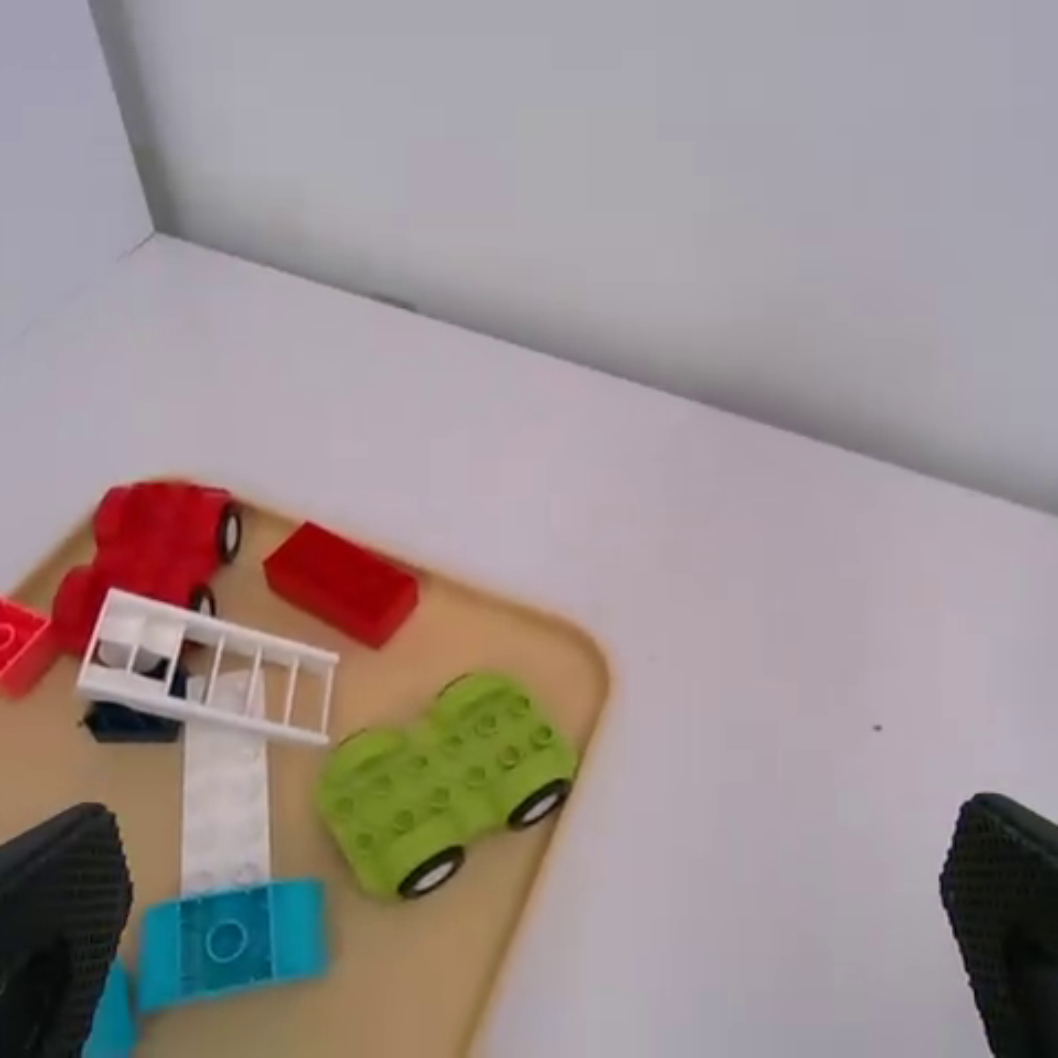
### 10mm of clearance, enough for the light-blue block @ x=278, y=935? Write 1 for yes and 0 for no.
0

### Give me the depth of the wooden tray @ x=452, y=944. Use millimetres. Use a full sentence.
Seen from the camera, the wooden tray @ x=452, y=944 lies at a depth of 315mm.

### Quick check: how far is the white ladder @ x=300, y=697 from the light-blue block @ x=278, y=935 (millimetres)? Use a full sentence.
The vector from the white ladder @ x=300, y=697 to the light-blue block @ x=278, y=935 has a length of 103mm.

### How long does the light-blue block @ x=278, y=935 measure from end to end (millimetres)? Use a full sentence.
The longest measurement of the light-blue block @ x=278, y=935 is around 60mm.

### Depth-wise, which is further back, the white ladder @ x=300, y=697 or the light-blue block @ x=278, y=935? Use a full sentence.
For the white ladder @ x=300, y=697 versus the light-blue block @ x=278, y=935, the deeper object is the white ladder.

